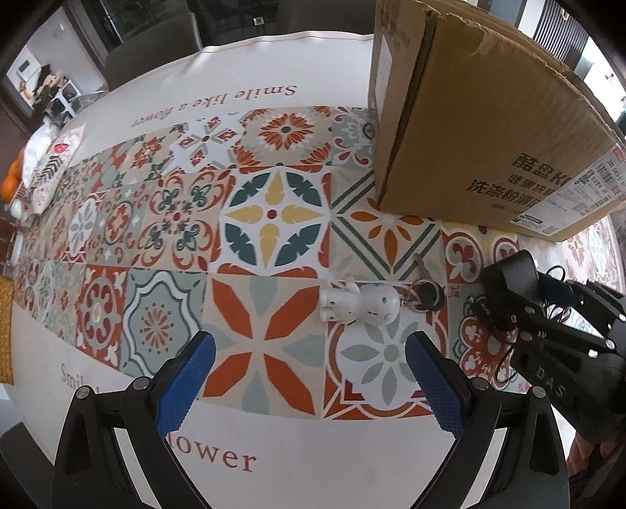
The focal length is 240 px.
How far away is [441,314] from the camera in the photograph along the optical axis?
154 mm

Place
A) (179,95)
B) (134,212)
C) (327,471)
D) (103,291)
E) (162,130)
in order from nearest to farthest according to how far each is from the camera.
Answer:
(327,471) → (103,291) → (134,212) → (162,130) → (179,95)

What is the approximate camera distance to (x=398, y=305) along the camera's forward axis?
0.454 ft

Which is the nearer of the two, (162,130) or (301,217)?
(301,217)

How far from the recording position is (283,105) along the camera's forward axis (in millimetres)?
226

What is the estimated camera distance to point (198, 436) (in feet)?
0.451

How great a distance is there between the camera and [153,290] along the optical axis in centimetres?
17.4

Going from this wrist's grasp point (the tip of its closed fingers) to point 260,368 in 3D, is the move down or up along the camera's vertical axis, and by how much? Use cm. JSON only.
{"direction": "down", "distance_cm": 3.5}

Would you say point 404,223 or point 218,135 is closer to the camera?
point 404,223

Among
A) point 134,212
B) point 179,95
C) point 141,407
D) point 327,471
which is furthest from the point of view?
point 179,95

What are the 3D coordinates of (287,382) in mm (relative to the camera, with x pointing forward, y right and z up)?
(149, -16, -78)

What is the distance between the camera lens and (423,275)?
0.163 metres

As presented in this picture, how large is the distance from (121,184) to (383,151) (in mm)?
292

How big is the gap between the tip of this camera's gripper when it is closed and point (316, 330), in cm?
2.9

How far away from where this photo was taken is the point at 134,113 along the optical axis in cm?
27.0

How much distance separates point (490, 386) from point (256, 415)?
14.5cm

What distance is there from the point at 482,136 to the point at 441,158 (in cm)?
2.9

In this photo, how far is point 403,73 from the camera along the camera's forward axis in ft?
0.260

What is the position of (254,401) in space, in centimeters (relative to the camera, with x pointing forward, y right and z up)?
(14.6, -3.9, -9.4)

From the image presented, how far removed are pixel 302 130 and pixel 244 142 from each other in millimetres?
59

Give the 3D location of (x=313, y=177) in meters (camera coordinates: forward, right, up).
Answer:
(0.193, 0.003, 0.074)

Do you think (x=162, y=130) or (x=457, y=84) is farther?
(x=162, y=130)

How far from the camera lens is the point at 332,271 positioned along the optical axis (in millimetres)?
169

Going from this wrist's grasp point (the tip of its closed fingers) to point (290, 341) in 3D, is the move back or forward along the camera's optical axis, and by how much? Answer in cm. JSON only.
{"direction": "forward", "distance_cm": 2.6}

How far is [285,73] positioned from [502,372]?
0.416m

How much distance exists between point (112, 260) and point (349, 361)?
24.3 centimetres

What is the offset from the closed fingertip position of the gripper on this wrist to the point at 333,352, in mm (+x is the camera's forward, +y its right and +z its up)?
(22, 16, -23)
